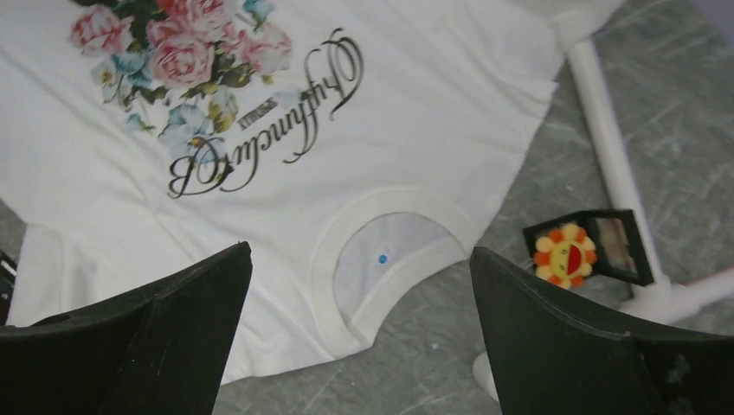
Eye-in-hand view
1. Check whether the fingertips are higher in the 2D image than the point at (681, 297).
Yes.
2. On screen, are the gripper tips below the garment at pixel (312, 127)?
Yes.
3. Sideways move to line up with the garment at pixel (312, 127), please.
Estimate: 5.6 centimeters to the left.
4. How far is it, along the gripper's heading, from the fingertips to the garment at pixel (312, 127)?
That'd be 21.5 centimeters.
